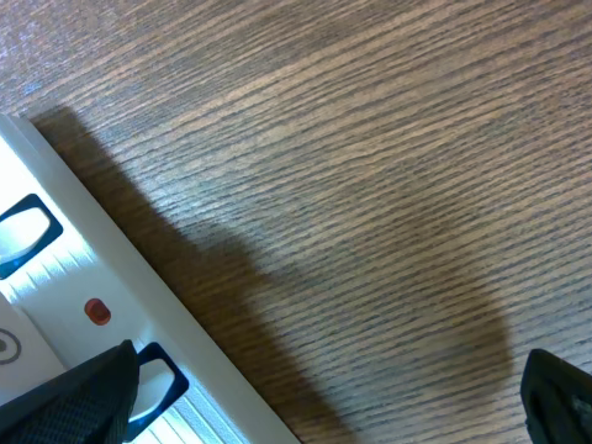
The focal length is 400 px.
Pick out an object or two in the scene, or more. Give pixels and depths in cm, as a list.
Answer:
- socket (14,284): 11.5 cm
- white rocker switch (15,234): 11.5 cm

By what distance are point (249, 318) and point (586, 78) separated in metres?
0.111

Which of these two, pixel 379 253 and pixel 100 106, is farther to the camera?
pixel 100 106

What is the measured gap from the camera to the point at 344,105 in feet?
0.363

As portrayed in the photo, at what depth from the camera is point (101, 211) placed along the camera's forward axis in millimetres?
129

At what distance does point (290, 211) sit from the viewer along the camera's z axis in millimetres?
116

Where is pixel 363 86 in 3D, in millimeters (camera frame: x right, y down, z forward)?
(19, -37, 109)

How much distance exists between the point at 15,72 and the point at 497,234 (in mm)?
161

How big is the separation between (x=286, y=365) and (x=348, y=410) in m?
0.021

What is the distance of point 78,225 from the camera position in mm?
115

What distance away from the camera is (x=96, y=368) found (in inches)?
3.28

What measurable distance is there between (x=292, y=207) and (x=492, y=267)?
57 mm

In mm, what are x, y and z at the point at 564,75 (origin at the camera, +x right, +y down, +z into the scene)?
(68, -37, 95)

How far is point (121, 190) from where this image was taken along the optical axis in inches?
5.14

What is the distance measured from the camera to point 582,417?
6.9 cm

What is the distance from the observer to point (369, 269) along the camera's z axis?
0.110 meters

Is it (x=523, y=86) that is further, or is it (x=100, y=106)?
(x=100, y=106)
